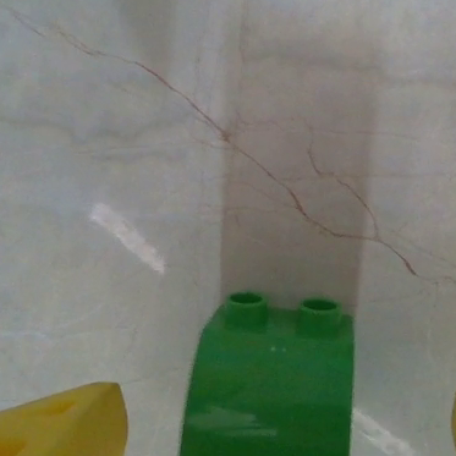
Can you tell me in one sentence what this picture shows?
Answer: A green toy building brick with two studs sits on a pale, glossy marble-like surface with reddish-brown veins, with yellow gripper fingers at the edges.
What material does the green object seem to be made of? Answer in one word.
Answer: Plastic
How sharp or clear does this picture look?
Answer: Slightly soft and grainy
